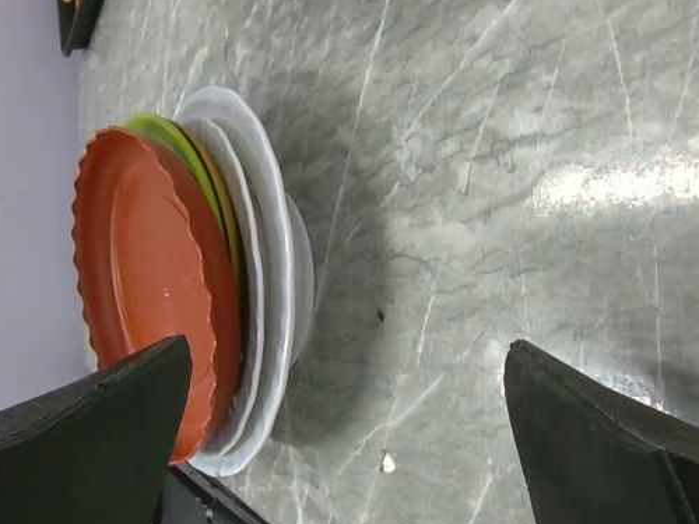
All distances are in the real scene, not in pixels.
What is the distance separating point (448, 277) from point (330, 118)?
11.0cm

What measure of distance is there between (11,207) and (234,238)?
25.65 inches

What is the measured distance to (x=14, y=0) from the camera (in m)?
0.767

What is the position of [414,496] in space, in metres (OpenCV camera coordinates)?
(0.027, 0.097, 0.223)

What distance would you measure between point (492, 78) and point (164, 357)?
14.1cm

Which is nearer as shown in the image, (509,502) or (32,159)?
(509,502)

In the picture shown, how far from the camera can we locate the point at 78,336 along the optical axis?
80.5 cm

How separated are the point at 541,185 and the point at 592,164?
0.018 m

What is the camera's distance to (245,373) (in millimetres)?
245

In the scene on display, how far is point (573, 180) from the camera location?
6.52 inches

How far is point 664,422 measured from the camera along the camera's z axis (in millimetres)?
86

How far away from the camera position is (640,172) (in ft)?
0.489

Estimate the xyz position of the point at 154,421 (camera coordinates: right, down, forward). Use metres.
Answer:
(-0.044, 0.036, 0.124)

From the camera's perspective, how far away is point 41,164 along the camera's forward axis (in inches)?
30.69

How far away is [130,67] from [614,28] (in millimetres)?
520

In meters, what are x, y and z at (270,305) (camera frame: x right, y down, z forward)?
(-0.033, 0.019, 0.234)

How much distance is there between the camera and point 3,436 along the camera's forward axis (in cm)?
8.0

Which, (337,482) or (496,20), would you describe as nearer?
(496,20)

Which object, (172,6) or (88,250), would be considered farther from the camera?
(172,6)

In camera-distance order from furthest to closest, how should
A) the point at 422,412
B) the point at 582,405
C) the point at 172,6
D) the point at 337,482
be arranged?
1. the point at 172,6
2. the point at 337,482
3. the point at 422,412
4. the point at 582,405

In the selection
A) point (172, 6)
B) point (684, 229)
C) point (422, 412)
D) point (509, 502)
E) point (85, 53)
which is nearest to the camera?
point (684, 229)

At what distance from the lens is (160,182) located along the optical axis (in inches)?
11.06

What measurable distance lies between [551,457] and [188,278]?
0.206 metres
